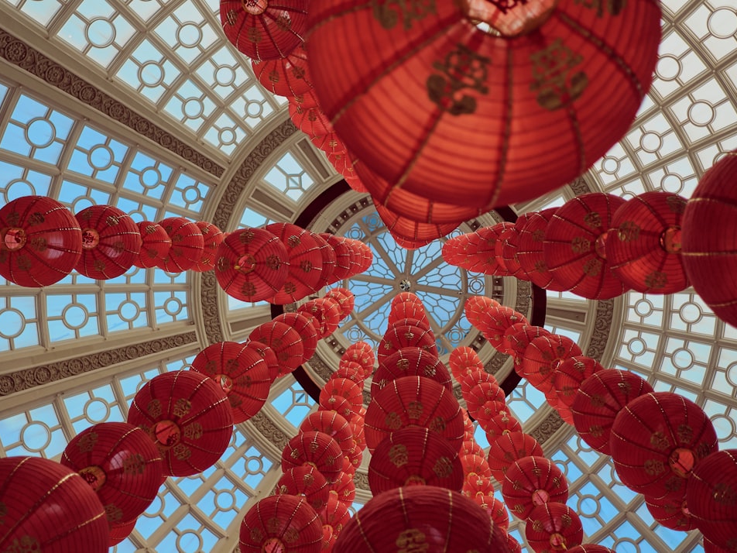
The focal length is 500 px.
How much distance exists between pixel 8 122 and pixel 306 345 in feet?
28.2

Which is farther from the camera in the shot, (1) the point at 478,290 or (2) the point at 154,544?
(1) the point at 478,290

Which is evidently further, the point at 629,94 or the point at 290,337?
the point at 290,337

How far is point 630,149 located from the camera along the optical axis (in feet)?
45.3

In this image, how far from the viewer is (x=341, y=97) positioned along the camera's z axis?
8.59ft

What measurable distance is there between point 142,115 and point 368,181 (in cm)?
1137

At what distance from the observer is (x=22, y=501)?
3809mm

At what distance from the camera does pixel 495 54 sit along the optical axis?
2400 mm

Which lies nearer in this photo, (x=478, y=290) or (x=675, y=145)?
(x=675, y=145)

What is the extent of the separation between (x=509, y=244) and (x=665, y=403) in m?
3.15

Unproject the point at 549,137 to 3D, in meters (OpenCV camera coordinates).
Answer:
(0.91, -0.70, 2.53)

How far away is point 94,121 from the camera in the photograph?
39.0 feet

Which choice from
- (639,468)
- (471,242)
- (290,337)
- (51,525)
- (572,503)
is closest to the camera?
(51,525)

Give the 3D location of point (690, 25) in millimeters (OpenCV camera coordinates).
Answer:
(7277, -5651, 11305)

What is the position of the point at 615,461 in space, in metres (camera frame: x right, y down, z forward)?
(2.76, 2.07, 5.59)

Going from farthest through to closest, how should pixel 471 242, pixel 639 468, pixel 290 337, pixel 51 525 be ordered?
1. pixel 471 242
2. pixel 290 337
3. pixel 639 468
4. pixel 51 525

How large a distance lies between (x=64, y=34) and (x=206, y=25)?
3509 mm

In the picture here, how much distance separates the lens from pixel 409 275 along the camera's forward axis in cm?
1858

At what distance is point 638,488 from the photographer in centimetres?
552

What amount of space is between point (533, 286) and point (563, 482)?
34.1 feet

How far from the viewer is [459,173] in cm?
262

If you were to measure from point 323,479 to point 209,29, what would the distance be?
38.8 feet

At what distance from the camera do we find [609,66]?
2.48 m
